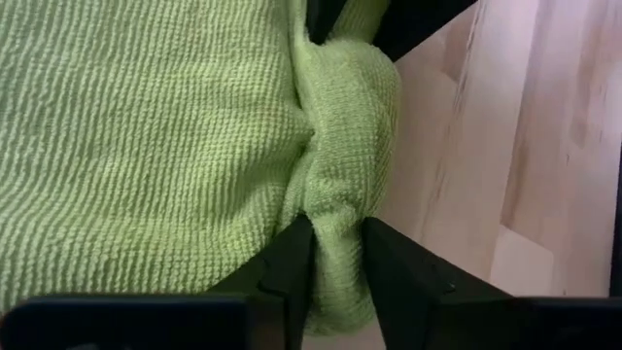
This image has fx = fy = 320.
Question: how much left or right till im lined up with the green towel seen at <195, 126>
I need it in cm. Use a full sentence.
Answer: Laterally, the green towel seen at <195, 126> lies away from the gripper tips by 4.7cm to the left.

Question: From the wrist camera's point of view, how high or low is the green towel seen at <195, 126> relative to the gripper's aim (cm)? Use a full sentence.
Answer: In tool coordinates, the vertical delta from the gripper's pointing axis to the green towel seen at <195, 126> is 3.7cm up.

